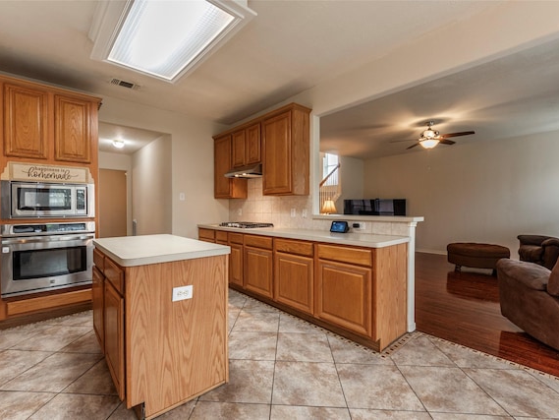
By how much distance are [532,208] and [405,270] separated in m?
5.23

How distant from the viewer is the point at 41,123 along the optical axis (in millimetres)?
2611

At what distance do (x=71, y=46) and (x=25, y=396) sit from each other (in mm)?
2776

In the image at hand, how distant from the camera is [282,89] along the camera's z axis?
3.40 meters

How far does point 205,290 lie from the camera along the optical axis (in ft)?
5.35

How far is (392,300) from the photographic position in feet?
7.67

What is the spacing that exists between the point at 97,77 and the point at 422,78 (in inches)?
132

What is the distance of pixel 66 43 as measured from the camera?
7.67 ft

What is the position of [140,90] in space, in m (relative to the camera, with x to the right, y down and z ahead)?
(-1.77, -1.51, 3.36)

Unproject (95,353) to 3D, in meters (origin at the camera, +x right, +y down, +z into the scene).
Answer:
(-1.46, 1.14, 2.07)

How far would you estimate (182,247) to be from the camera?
1.73m

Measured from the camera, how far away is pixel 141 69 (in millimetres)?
2334

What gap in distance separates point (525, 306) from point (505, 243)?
14.8 ft

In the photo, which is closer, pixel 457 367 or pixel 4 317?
pixel 457 367

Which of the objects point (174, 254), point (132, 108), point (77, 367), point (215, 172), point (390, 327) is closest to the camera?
point (174, 254)

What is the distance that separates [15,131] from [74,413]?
2568 millimetres

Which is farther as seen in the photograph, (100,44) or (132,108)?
(132,108)

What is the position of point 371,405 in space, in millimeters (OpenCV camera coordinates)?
(532, 1138, 1605)

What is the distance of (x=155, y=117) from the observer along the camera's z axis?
3902mm

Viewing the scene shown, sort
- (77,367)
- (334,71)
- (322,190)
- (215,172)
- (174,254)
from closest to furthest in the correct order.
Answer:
(174,254)
(77,367)
(334,71)
(215,172)
(322,190)

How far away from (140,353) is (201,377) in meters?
0.44

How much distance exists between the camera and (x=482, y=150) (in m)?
6.36
